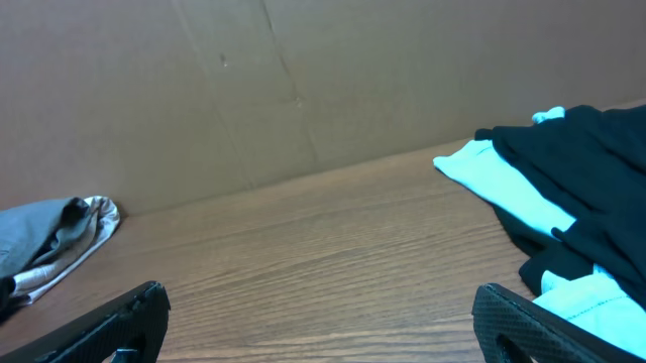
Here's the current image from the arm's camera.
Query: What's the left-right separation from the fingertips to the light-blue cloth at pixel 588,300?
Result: Right by 0.194m.
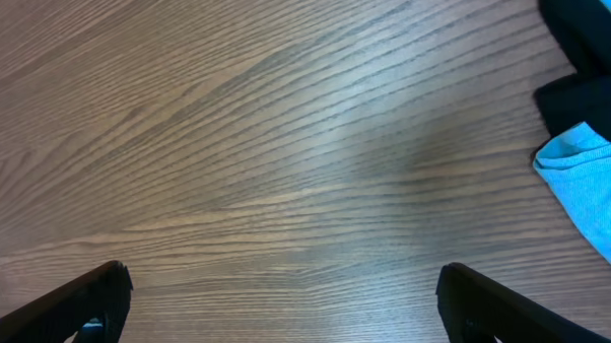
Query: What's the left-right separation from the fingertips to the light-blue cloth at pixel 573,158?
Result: Right by 0.177m.
